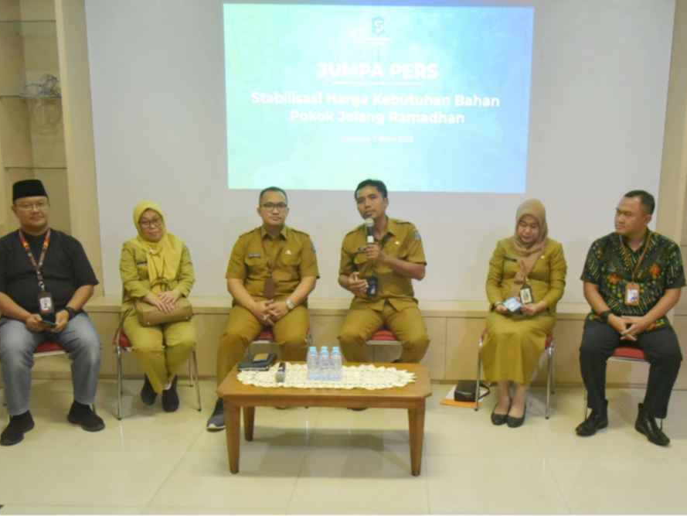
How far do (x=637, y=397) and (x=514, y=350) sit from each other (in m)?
1.11

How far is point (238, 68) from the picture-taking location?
3.99 metres

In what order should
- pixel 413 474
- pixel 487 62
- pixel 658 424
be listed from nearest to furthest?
pixel 413 474 → pixel 658 424 → pixel 487 62

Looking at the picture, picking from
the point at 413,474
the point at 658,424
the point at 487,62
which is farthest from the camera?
the point at 487,62

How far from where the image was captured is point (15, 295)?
127 inches

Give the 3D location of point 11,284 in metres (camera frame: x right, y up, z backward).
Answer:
(-1.93, -0.15, -3.25)

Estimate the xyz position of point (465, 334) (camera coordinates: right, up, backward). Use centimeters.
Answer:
(84, -53, -381)

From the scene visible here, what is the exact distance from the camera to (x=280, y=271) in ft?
11.9

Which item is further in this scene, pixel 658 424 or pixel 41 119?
pixel 41 119

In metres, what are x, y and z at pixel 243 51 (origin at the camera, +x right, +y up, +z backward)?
(-0.71, 1.47, -3.97)

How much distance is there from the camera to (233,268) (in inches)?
142

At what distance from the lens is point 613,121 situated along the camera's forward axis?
3914 millimetres

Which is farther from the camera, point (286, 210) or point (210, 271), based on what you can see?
point (210, 271)

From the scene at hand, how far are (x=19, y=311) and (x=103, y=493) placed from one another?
1.21 m

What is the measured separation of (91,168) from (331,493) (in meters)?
2.92

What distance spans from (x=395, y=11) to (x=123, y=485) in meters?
3.36

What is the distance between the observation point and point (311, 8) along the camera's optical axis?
3.91 m

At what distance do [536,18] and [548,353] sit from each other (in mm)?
2296

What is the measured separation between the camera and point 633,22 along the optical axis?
3792 millimetres

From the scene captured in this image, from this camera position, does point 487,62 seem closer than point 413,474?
No

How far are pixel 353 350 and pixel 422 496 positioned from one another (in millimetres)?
1102

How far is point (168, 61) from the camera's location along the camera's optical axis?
4.01 meters

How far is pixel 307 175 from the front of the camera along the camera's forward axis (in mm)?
4077
